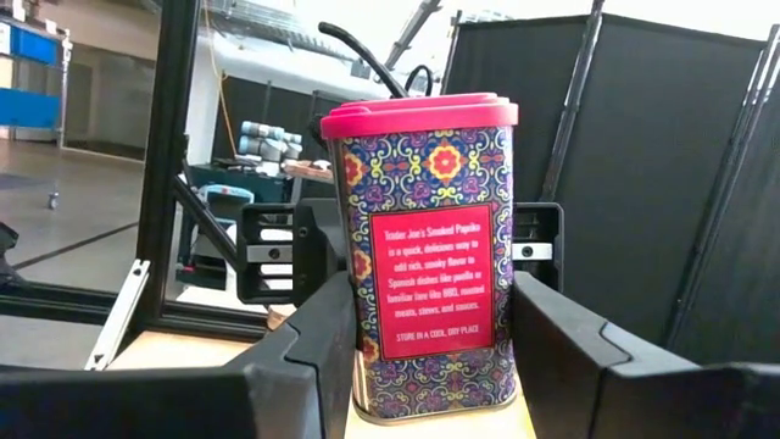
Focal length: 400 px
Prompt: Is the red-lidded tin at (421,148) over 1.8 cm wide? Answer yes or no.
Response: Yes.

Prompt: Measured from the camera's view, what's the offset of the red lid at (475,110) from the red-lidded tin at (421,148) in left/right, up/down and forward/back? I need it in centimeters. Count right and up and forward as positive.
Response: [1.2, 0.8, -0.1]

